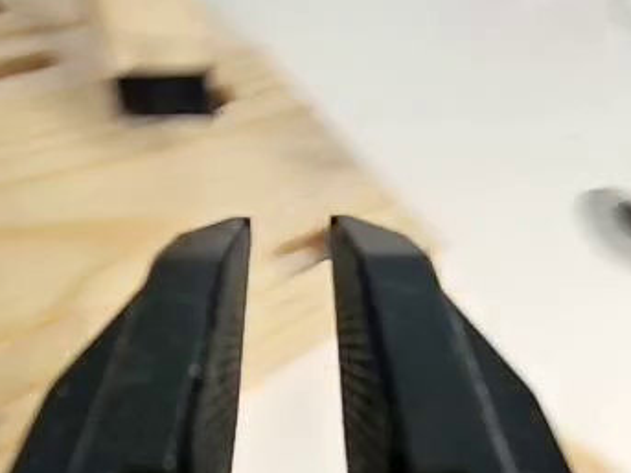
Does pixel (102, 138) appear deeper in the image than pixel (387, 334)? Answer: Yes.
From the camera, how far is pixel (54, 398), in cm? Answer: 6
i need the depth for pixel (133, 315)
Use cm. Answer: 7
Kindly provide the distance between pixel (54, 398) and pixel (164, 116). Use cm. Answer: 17
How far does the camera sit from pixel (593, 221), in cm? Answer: 33
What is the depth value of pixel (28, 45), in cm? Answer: 23
